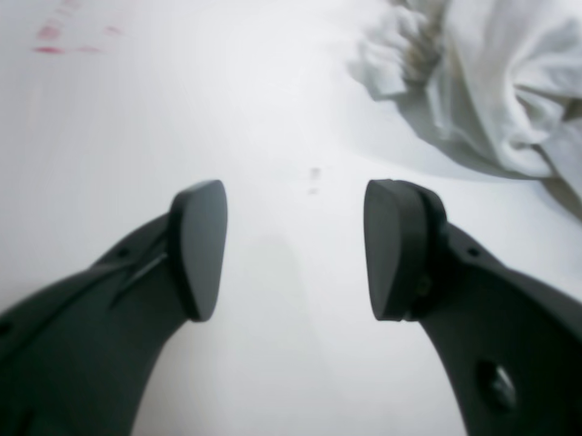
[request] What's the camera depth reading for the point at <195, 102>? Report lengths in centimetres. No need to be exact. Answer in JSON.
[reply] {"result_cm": 29}
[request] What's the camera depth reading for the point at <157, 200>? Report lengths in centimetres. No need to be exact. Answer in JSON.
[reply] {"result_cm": 24}
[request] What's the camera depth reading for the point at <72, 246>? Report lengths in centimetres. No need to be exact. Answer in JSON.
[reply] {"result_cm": 22}
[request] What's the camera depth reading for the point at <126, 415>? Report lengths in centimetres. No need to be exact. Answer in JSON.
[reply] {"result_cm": 7}
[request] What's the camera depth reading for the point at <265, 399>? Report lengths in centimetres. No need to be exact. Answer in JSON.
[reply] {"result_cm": 16}
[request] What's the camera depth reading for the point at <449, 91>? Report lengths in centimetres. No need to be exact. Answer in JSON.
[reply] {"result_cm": 22}
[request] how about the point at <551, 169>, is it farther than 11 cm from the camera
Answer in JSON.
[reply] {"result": true}
